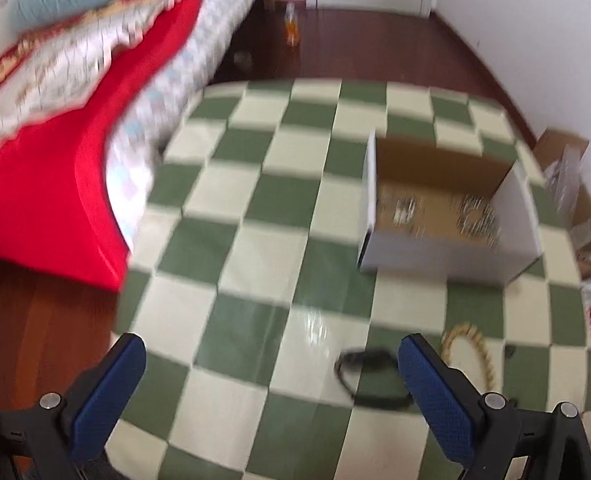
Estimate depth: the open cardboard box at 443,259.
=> 25.1 centimeters
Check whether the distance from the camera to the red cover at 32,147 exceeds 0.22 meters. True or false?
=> true
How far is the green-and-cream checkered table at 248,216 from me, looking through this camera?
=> 32.3 centimeters
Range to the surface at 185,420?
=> 22.1 centimeters
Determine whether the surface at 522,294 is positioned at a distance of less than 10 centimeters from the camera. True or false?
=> false
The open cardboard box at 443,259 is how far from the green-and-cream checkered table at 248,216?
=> 20.0 centimeters
